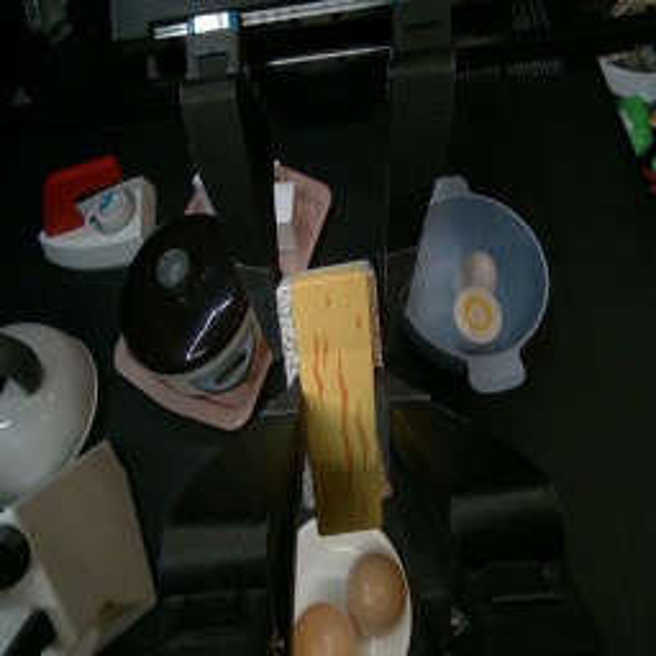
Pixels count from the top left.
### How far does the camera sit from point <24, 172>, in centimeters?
51.5 centimeters

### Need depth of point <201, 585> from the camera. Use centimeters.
6.9 centimeters

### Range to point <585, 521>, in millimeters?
305 millimeters

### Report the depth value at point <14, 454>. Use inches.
12.4 inches

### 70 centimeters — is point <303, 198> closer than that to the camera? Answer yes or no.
yes

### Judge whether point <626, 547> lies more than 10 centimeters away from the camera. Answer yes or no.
yes

